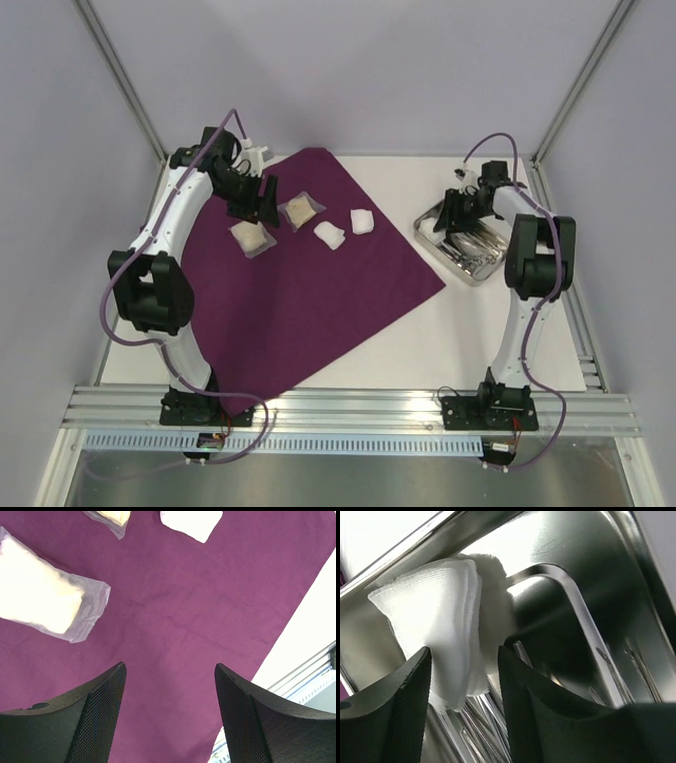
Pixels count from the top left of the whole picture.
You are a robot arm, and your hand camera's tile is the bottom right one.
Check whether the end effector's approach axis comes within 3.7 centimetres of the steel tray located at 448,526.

No.

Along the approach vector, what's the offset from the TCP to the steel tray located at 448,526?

9 millimetres.

